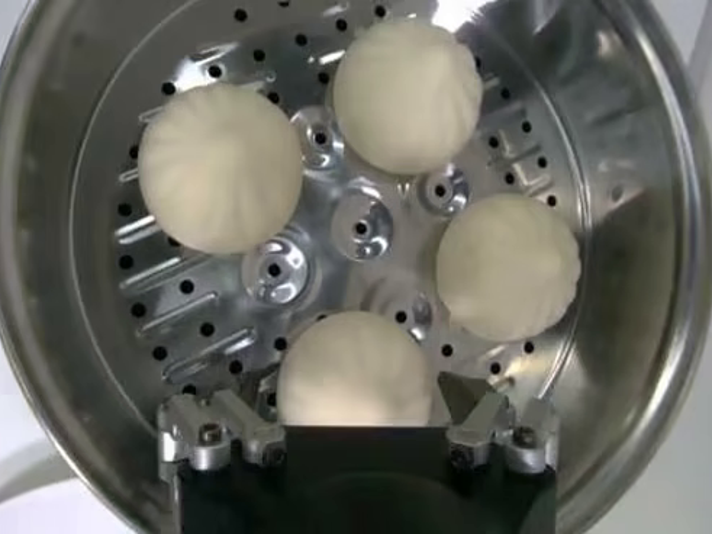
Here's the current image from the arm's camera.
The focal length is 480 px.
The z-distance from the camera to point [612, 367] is 243 millimetres.
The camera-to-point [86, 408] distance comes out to 159 millimetres.
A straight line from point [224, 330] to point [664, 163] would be 230 millimetres long.
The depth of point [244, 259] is 230 millimetres.
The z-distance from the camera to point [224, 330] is 227 millimetres.
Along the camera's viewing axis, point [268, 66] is 243 millimetres out.
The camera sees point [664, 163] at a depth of 240 millimetres.
